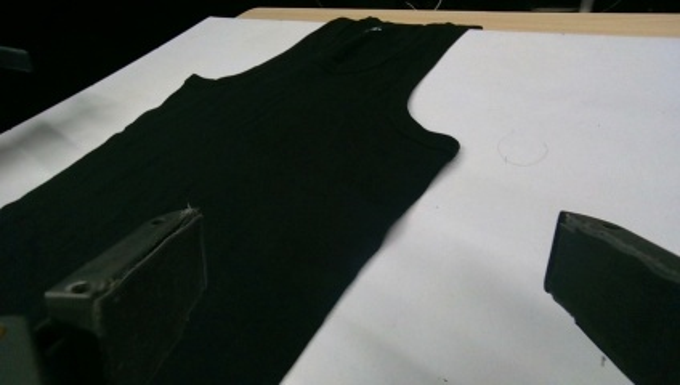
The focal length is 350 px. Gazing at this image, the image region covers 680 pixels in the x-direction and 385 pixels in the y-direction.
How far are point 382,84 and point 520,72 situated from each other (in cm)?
12.0

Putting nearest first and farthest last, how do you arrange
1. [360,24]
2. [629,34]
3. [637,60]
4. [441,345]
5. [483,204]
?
1. [441,345]
2. [483,204]
3. [637,60]
4. [629,34]
5. [360,24]

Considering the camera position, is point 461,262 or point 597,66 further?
point 597,66

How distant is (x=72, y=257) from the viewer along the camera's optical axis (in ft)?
0.892

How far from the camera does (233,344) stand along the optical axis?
18.5 centimetres

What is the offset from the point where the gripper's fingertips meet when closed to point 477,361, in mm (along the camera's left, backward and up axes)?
(-52, -42, -69)

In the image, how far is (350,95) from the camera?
334 mm

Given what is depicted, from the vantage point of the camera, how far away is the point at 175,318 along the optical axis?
7.4 cm

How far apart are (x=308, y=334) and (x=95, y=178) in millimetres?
293

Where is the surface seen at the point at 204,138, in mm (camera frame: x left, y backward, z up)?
(133, -343, 53)

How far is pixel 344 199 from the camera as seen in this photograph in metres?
0.240

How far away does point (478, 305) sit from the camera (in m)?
0.171

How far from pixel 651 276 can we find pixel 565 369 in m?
0.105

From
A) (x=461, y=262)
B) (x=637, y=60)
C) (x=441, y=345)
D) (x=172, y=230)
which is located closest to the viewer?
(x=172, y=230)

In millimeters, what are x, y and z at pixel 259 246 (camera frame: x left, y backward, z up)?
(52, -227, -35)

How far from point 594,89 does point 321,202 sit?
22.4 cm

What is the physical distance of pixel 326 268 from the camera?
8.05 inches

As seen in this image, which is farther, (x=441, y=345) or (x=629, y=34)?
(x=629, y=34)

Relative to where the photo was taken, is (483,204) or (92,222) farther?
(92,222)

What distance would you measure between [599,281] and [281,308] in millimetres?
154

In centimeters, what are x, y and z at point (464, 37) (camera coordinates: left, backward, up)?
(-13.2, -36.7, 16.4)

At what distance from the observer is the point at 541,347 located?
152 mm

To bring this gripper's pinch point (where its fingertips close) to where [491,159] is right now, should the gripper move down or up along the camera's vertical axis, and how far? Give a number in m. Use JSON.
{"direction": "up", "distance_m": 0.029}

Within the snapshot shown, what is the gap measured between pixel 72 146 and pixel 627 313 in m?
0.519

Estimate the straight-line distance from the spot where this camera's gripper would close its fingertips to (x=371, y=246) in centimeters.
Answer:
10.1

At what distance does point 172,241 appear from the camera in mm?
74

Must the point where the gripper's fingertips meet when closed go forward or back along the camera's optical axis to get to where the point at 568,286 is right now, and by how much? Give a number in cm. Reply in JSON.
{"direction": "back", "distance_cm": 2.8}
